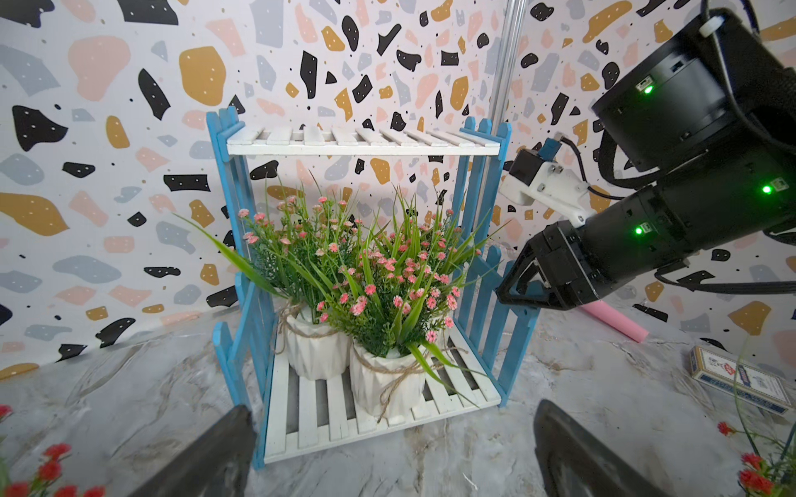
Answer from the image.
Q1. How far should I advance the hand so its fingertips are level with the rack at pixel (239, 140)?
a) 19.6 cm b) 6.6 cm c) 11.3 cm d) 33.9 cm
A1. a

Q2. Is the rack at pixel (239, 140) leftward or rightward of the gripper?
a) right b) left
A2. b

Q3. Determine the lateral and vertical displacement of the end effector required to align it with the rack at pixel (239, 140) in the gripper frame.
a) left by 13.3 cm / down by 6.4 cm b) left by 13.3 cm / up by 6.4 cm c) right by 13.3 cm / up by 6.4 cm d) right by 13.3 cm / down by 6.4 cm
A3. b

